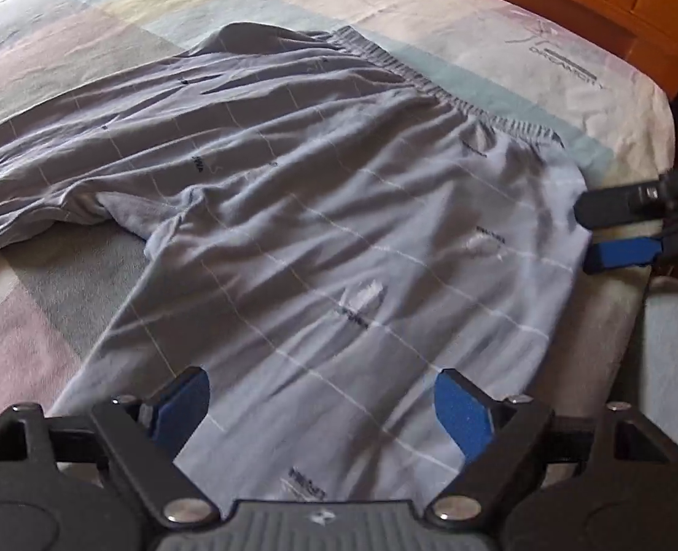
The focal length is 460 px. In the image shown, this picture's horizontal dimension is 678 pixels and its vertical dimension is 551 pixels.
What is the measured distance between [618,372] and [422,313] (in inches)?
5.91

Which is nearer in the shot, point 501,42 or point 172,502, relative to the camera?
point 172,502

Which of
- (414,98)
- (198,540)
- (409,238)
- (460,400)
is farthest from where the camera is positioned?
(414,98)

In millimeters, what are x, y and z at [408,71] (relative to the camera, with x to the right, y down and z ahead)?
(61, -175, 364)

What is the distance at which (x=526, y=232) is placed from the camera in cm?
28.5

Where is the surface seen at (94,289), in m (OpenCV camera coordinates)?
(-0.132, 0.008, 0.223)

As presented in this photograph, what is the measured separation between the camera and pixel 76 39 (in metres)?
0.396

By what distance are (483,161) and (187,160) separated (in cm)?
20.4

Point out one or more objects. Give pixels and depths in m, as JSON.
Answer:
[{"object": "bed", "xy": [39, 26], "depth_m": 0.420}]

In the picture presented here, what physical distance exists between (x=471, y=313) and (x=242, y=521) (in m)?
0.204

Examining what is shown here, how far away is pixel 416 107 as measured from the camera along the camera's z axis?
0.329m

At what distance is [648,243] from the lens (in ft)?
0.829

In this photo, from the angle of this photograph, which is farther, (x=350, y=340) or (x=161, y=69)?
(x=161, y=69)

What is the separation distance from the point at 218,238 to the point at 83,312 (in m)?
0.083

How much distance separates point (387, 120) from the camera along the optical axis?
1.023 feet

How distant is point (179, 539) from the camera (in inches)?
2.08

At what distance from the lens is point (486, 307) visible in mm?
246

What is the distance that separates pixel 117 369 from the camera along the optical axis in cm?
18.9
